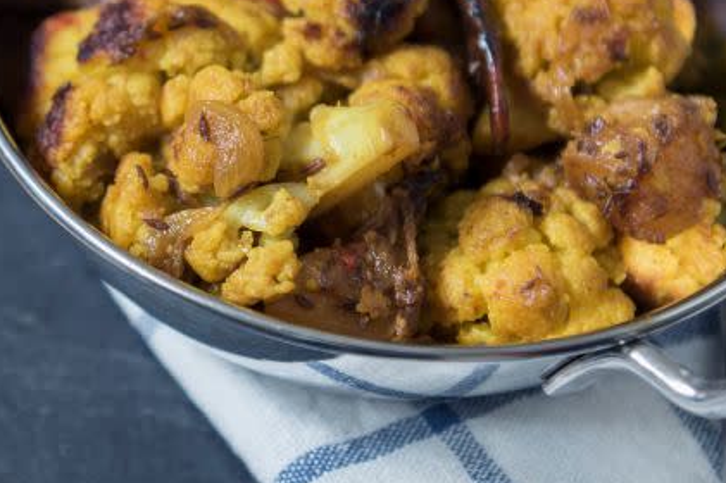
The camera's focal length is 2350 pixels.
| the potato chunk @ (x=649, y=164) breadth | 1.1 inches |
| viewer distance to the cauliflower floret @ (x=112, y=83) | 16.8 inches |
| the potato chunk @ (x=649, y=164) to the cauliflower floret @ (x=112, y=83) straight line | 3.8 inches |
